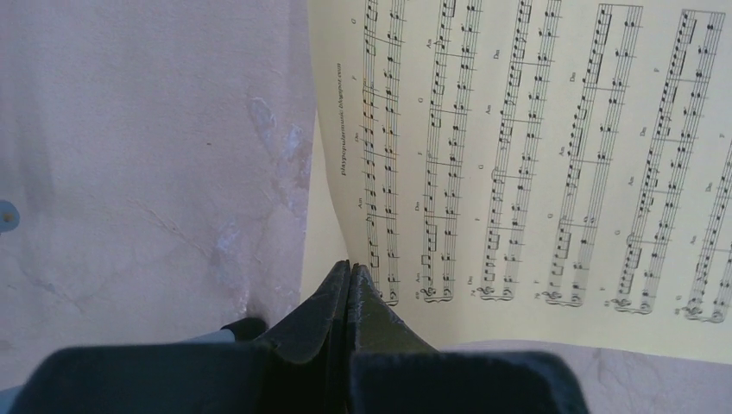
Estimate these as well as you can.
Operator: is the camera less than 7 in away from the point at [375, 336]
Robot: Yes
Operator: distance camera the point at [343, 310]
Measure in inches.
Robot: 4 in
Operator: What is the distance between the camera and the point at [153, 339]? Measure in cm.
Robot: 25 cm
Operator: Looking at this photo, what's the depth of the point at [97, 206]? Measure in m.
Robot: 0.24 m
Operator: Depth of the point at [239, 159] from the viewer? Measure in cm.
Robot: 22 cm
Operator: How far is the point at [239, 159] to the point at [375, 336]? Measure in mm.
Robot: 177 mm
